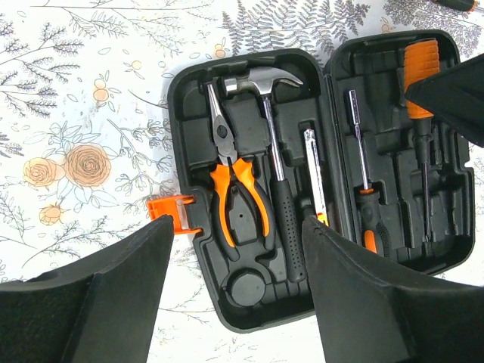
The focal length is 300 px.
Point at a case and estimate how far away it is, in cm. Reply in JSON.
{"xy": [367, 64], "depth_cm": 30.0}
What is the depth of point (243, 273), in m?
0.29
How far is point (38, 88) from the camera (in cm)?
25.2
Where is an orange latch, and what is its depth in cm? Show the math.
Location: (169, 206)
Edges: (170, 197), (178, 234)
Size in pixels = sqrt((178 - 170)^2 + (234 - 197)^2) = 38 px
True size: about 3.5 cm
Distance from the camera = focal length * true size / size in pixels = 300 * 3.5 / 38 = 27.6 cm
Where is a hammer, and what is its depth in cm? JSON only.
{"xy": [259, 81], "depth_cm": 26.4}
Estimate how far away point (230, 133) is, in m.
0.27
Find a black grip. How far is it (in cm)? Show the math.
Location: (283, 200)
Edges: (279, 181), (298, 281)
Size in pixels = sqrt((298 - 279)^2 + (281 - 181)^2) = 102 px
True size: about 10.3 cm
Distance from the camera = focal length * true size / size in pixels = 300 * 10.3 / 102 = 30.3 cm
